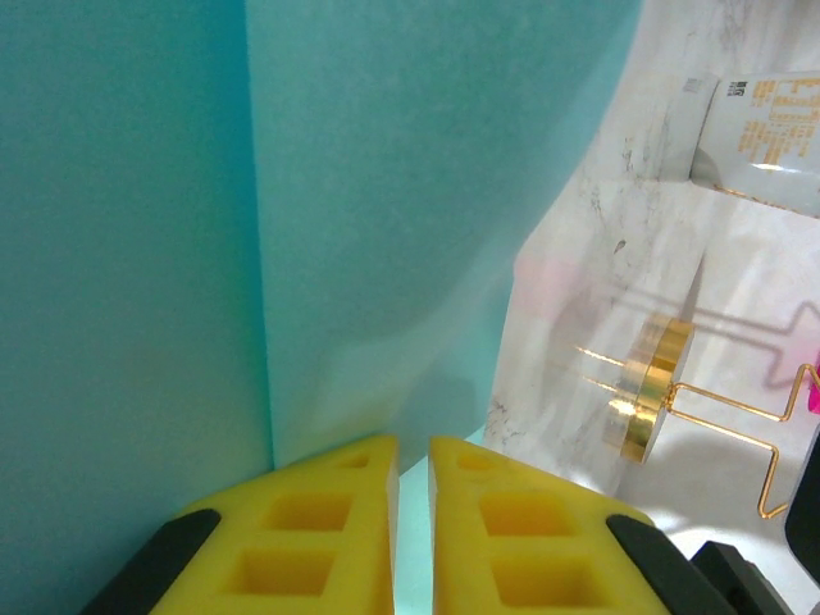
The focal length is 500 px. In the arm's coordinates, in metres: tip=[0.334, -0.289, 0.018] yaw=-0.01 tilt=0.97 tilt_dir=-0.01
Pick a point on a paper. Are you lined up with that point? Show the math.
Paper: at (386, 192)
Going straight down, the gripper lands at: (390, 449)
Offset right in the image: about 0.001 m
Offset up in the image: about 0.051 m
Image right, in the arm's axes = (cos(yaw), sin(yaw)) = (cos(-0.01), sin(-0.01)) = (1.000, -0.010)
Image up, in the arm's axes = (-sin(yaw), cos(yaw)) = (0.010, 1.000)
Move = offset right * image right + offset up * image up = 0.001 * (1.000, -0.010) + 0.051 * (0.010, 1.000) = (0.002, 0.051) m
Target = tip + move = (0.334, -0.289) + (0.002, 0.051) = (0.336, -0.238) m
Length of the move = sqrt(0.002^2 + 0.051^2) = 0.051 m
Lined up (within 0.02 m)? 0.051 >= 0.02, so no
